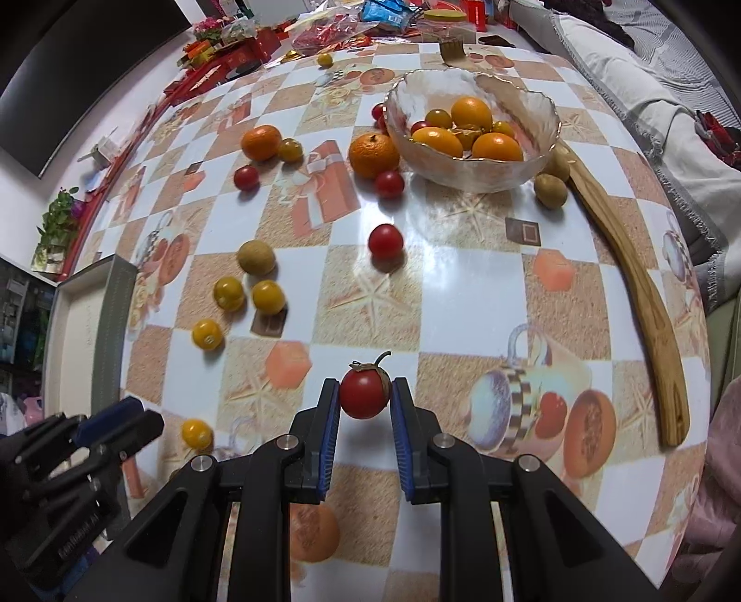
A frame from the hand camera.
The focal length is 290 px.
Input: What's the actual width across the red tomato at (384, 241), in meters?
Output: 0.021
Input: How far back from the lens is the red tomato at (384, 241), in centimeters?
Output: 16.0
